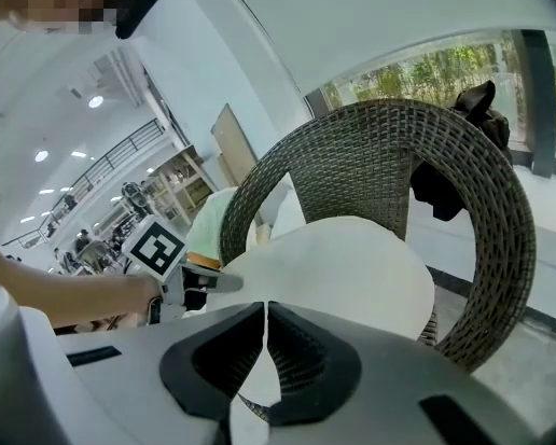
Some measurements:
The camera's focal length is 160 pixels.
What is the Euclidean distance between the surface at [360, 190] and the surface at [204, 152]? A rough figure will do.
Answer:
~2.32 m.
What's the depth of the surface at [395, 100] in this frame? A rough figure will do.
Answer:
~0.21 m.
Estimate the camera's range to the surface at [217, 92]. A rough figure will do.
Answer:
~0.83 m.
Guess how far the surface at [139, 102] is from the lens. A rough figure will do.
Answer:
~4.00 m.
